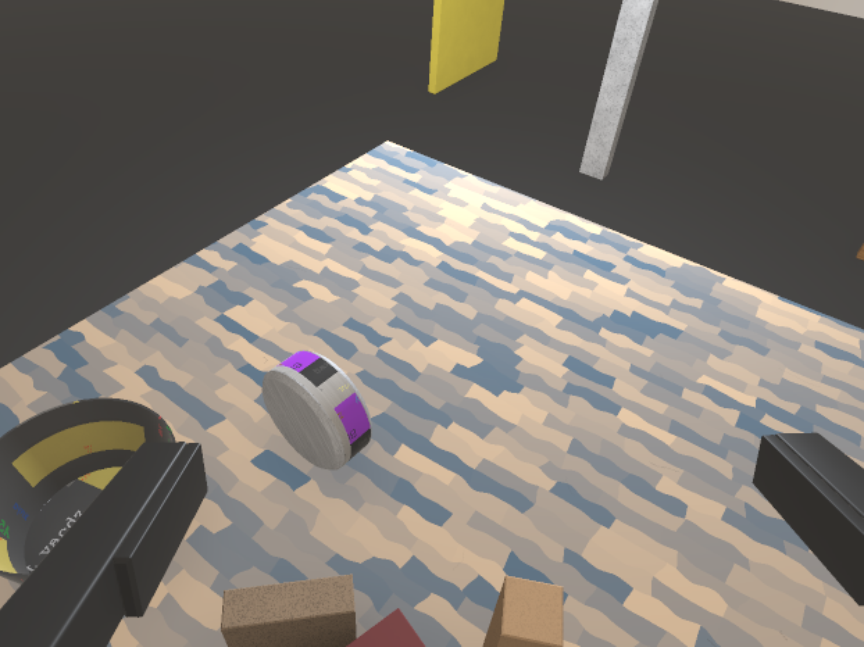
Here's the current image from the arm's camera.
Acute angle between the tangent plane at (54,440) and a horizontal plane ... 77 degrees
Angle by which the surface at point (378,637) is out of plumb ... 90 degrees
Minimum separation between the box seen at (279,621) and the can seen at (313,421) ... 9 centimeters
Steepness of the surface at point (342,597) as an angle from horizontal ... 0 degrees
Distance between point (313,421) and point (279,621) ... 12 centimeters
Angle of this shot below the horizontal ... 44 degrees
